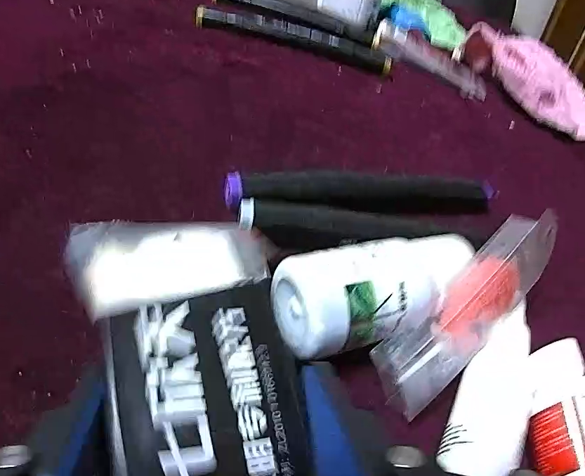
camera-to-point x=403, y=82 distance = 12 inches
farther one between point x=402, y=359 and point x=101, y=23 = Point x=101, y=23
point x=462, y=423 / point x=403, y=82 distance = 10 inches
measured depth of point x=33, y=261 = 6 inches
